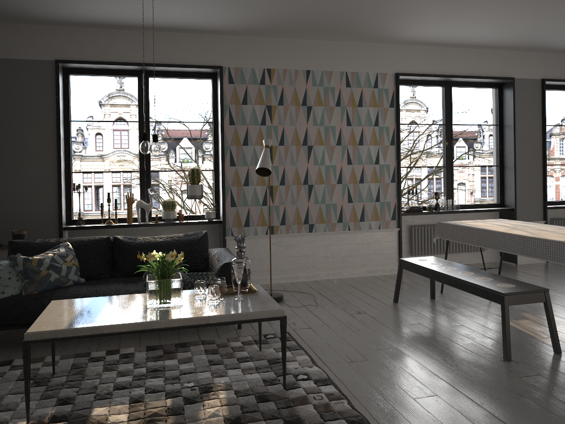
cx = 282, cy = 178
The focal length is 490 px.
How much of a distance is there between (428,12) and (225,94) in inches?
96.0

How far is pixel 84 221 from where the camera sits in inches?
221

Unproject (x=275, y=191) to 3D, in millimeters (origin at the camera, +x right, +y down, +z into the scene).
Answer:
(-91, 155, 5985)

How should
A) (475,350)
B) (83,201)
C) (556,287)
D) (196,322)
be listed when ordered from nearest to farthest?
(196,322), (475,350), (556,287), (83,201)

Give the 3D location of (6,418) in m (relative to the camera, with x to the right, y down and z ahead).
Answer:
(-1.51, 1.31, 2.67)

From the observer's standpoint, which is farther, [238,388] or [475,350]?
[475,350]

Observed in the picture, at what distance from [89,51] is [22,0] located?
95 centimetres

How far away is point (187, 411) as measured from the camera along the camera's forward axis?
2.72 m

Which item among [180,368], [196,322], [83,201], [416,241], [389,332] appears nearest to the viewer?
[196,322]

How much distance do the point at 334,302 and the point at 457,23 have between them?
339 cm

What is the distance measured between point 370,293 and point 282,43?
10.3 ft

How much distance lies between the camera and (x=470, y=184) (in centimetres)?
4229

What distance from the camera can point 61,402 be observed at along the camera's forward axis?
2.85 meters

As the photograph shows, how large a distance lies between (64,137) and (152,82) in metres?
31.4

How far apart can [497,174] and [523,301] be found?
12.9ft

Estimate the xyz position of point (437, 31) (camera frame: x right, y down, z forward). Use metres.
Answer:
(1.86, -1.75, 5.84)

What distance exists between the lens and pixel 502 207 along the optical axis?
6.97 meters

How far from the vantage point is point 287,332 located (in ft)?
13.3

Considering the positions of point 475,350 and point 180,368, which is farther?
point 475,350

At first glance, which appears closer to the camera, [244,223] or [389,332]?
[389,332]

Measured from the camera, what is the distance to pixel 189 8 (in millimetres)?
4853

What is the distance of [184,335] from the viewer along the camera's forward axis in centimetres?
406

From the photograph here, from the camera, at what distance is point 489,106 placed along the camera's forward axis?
42788 millimetres
